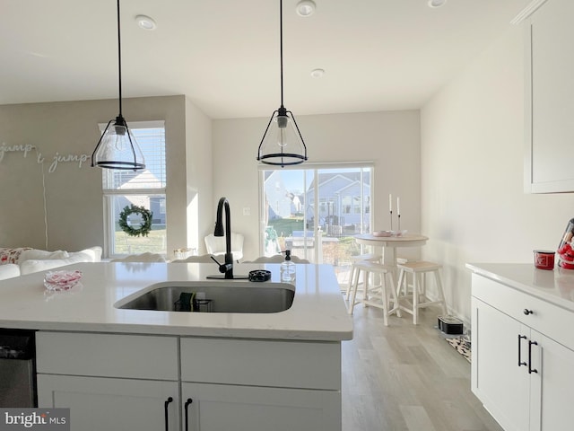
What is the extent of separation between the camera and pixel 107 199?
3816 millimetres

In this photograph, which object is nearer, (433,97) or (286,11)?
(286,11)

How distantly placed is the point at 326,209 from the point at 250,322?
3662mm

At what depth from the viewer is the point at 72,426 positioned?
0.87 metres

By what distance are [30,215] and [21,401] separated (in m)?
4.13

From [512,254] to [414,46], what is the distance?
6.43 feet

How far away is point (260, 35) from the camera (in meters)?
2.31

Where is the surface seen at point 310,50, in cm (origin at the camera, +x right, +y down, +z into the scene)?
(22, -151, 254)

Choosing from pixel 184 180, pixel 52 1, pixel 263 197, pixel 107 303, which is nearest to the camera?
pixel 107 303

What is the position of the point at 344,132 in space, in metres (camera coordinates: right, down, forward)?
(0.89, -1.28, 4.27)

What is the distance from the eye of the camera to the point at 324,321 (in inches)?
33.5

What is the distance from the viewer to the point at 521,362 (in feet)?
4.14

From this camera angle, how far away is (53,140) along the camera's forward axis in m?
3.83

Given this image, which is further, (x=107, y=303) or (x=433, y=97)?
(x=433, y=97)

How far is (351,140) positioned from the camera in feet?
14.0

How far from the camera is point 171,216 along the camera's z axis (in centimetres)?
359

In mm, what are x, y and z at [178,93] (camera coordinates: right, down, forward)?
(-1374, -1545, 3518)

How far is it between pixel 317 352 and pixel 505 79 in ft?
9.00

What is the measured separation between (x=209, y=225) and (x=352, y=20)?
10.5 ft

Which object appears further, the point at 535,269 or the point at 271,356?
the point at 535,269

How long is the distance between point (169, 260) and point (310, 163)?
8.05ft

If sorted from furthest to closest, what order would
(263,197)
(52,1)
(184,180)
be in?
(263,197) > (184,180) > (52,1)

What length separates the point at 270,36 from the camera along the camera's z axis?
7.61ft
